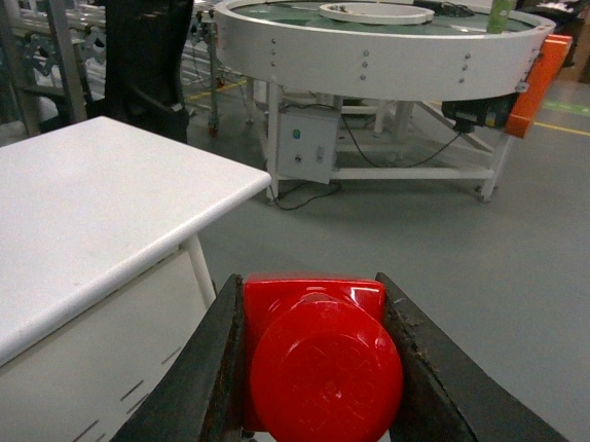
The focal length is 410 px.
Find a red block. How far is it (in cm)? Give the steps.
Pixel: (318, 355)
Edges: (246, 359), (400, 359)
Size in pixels = 400 - 246 = 154 px
Real size ≈ 2.7 cm
Depth = focal length · real size / size in pixels = 410 · 2.7 / 154 = 7.2 cm
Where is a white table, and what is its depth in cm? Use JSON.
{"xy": [57, 216], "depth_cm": 60.2}
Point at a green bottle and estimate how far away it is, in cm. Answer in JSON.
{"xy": [503, 9], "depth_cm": 170.8}
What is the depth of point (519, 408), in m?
0.061
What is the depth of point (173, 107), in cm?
161.7
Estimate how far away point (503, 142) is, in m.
2.019
